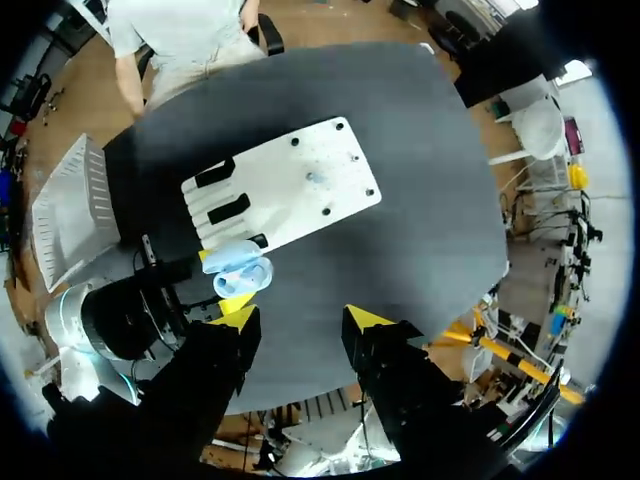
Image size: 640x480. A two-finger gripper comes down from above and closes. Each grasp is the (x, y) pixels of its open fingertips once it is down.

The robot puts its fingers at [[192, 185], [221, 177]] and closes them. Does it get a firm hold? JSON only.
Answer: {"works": false, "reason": "finger_hits_object"}

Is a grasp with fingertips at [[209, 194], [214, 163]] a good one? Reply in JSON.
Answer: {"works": true}

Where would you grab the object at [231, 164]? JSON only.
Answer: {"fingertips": [[214, 163], [222, 187]]}

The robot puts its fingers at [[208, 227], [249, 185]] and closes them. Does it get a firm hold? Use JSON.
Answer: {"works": true}

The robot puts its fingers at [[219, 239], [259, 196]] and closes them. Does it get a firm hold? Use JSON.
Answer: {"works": false, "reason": "slips"}

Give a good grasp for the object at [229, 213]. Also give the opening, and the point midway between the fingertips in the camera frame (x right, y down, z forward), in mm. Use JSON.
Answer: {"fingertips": [[226, 197], [237, 223]], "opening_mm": 43, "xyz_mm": [-115, -34, 302]}

